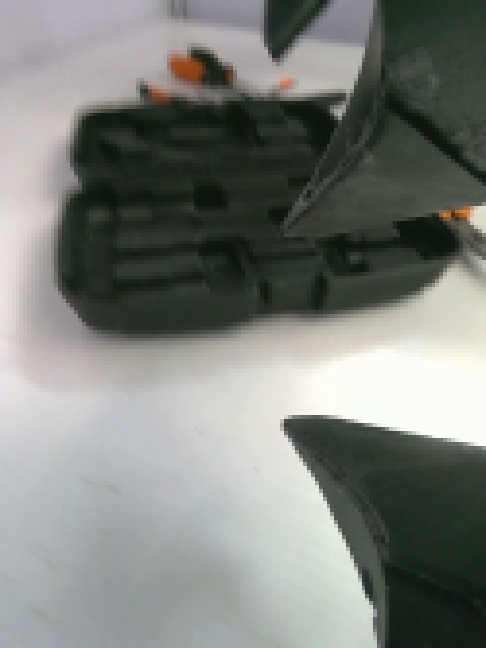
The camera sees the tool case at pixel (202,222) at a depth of 0.27 metres.
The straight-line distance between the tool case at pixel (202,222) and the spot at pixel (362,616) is 0.23 metres.
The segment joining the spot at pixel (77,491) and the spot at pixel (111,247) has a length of 0.14 metres.
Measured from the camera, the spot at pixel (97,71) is 0.55 metres away.
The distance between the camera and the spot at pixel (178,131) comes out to 0.38 metres.
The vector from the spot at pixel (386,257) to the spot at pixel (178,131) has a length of 0.25 metres.
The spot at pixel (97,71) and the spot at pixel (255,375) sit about 0.55 metres from each other.
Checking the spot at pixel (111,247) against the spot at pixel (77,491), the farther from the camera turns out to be the spot at pixel (111,247).
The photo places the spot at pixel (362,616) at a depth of 0.15 metres.
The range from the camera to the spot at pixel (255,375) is 0.22 metres.
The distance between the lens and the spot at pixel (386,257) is 0.25 metres.
